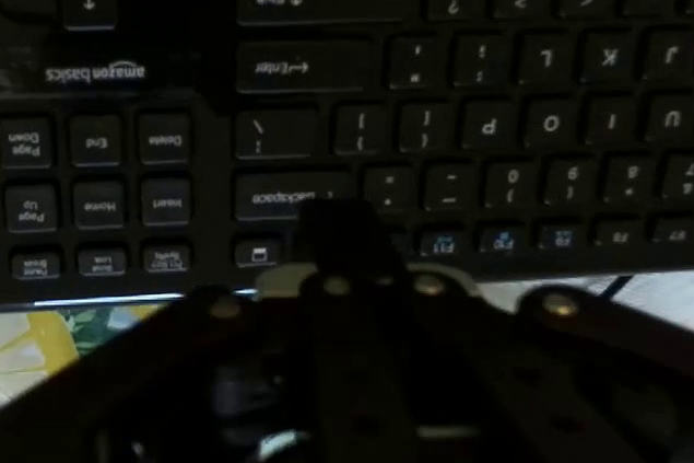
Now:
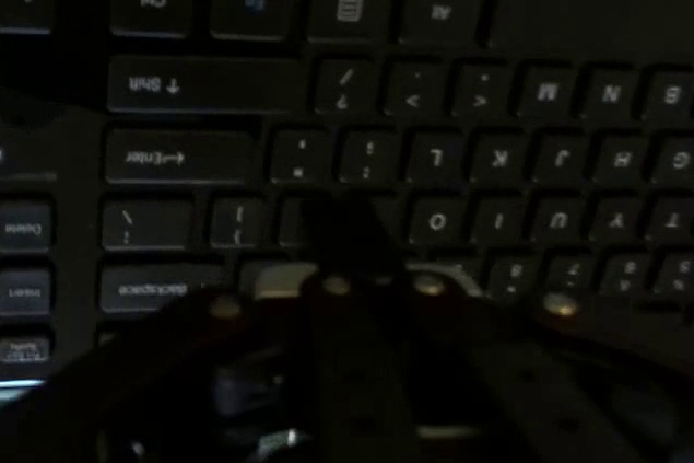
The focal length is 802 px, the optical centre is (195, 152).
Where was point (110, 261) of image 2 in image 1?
[244, 170]
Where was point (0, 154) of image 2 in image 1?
[143, 71]
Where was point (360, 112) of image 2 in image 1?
[470, 16]
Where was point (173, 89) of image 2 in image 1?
[296, 1]
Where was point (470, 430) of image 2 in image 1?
on the gripper
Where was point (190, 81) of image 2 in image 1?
out of view
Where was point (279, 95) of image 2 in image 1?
[393, 3]
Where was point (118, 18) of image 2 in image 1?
out of view
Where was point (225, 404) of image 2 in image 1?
on the gripper
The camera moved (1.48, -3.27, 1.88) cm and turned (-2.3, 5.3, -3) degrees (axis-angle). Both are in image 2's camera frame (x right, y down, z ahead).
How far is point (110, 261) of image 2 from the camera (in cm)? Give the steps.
In image 1: (244, 170)
Lens distortion: small
Without the rotation = (244, 170) rotated by (2.3, -5.3, 3) degrees = (170, 138)
Disparity in y = 138 - 261 = -123 px
Pixels from centre = 138 - 152 = -14 px
Depth = (focal length × move down - pixels from centre × move ahead) / disparity = (802 × (-3.27) - (-14) × 1.88) / (-123) = (-2622.54 - (-26.32)) / (-123) = -2596.22 / (-123) = 21.1 cm
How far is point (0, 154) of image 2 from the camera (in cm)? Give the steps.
In image 1: (143, 71)
Lens distortion: small
Without the rotation = (143, 71) rotated by (2.3, -5.3, 3) degrees = (73, 33)
Disparity in y = 33 - 154 = -121 px
Pixels from centre = 33 - 152 = -119 px
Depth = (focal length × move down - pixels from centre × move ahead) / disparity = (802 × (-3.27) - (-119) × 1.88) / (-121) = (-2622.54 - (-223.72)) / (-121) = -2398.82 / (-121) = 19.8 cm
